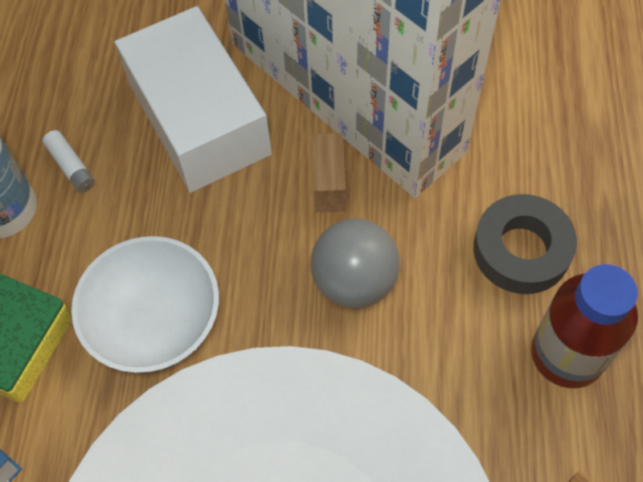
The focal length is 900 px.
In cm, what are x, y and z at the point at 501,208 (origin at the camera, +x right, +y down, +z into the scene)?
(11.8, -2.1, 59.4)

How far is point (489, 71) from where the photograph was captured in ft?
2.19

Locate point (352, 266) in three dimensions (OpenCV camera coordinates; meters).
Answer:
(0.019, 0.015, 0.540)

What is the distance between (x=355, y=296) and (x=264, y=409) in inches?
3.46

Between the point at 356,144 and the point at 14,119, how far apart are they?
0.25 m

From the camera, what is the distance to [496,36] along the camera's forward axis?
683 mm

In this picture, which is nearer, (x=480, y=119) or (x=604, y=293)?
(x=604, y=293)

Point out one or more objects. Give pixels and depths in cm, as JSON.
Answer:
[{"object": "bottle", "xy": [586, 326], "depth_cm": 49.0}, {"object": "bowl", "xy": [145, 304], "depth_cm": 58.6}, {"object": "box", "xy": [194, 98], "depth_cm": 60.3}]

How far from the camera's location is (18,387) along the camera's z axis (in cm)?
54.7

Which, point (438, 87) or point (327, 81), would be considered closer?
point (438, 87)

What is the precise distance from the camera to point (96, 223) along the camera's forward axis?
619 millimetres

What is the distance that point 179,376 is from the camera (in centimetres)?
54.7

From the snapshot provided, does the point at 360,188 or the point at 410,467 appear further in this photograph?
the point at 360,188

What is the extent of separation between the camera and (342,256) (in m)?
0.54

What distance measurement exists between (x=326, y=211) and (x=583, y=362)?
200 millimetres

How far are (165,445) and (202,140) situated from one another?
0.638 feet

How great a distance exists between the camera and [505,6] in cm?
69.6

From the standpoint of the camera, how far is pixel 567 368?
1.740 feet
